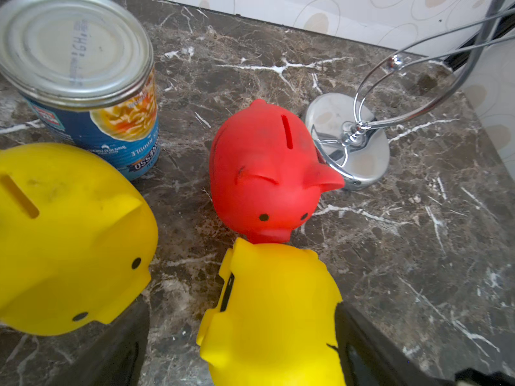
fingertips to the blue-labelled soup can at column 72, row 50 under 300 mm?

Yes.

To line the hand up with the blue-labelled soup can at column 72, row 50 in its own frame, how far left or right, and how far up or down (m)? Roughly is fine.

You'd move 0.10 m left and 0.10 m up.

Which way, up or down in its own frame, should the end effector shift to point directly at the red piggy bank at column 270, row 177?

It's up in the gripper's frame.

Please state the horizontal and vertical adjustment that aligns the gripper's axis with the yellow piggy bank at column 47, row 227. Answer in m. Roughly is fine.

Go 0.09 m left and 0.03 m up.

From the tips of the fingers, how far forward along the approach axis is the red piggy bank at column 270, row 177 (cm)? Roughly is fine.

Around 7 cm forward.

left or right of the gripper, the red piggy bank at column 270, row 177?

The red piggy bank at column 270, row 177? right.

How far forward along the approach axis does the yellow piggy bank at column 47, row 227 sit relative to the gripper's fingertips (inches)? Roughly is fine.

Close to 1 in.

